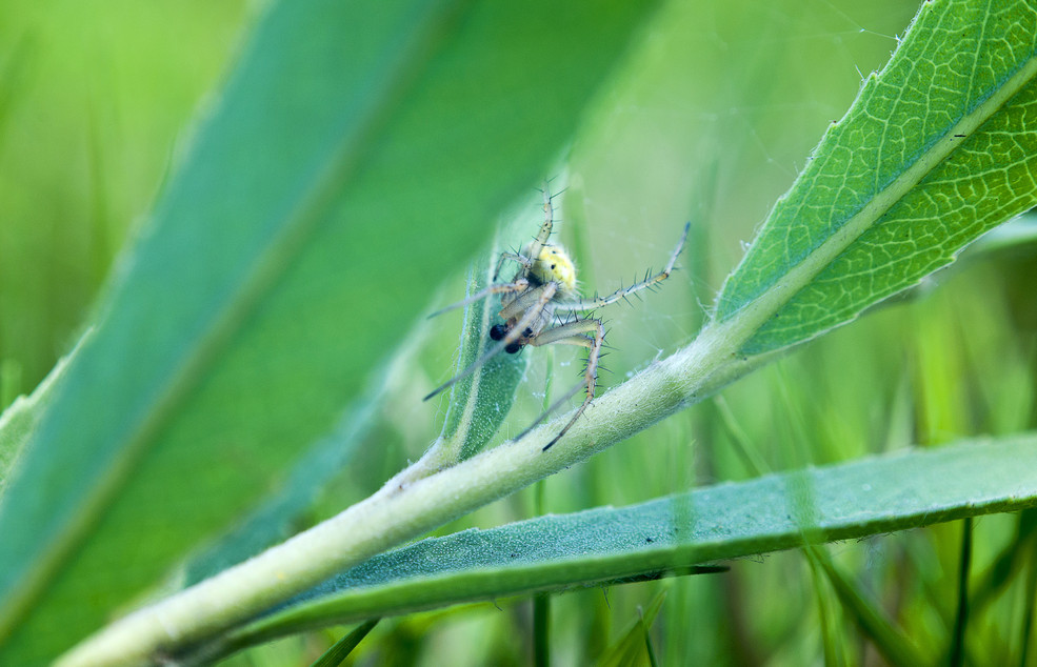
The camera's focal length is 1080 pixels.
Could you estimate how far the plant stem seen at (417, 506) is from the camera? No need to be exact. The depth is 0.04 m.
